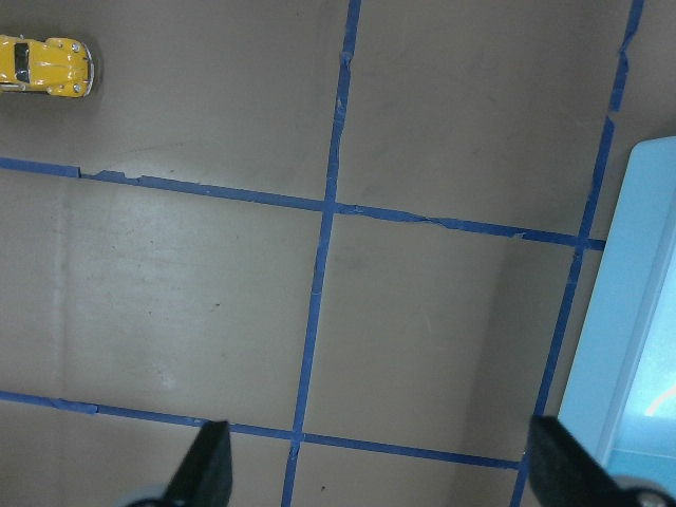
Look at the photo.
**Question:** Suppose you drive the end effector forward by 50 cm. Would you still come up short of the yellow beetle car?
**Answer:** No.

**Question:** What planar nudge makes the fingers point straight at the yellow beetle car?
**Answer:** Left by 25.1 cm, up by 18.6 cm.

